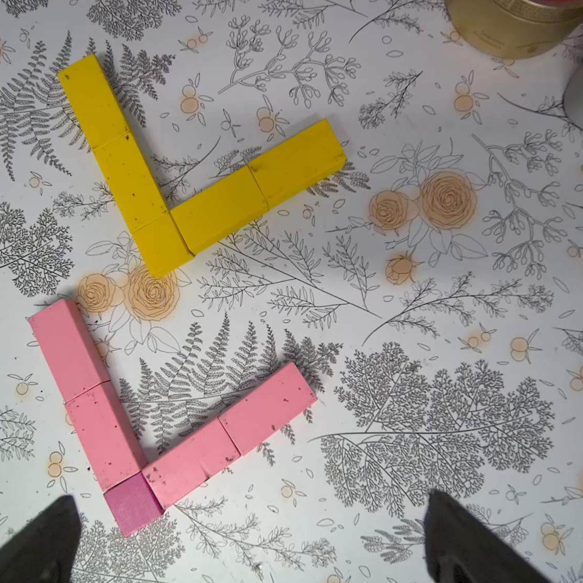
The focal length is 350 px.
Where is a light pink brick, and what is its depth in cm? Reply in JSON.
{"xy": [65, 341], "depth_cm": 23.9}
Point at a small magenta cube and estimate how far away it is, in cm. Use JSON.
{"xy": [134, 507], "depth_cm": 23.1}
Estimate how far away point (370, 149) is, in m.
0.25
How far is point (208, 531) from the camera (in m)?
0.24
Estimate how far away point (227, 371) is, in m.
0.25
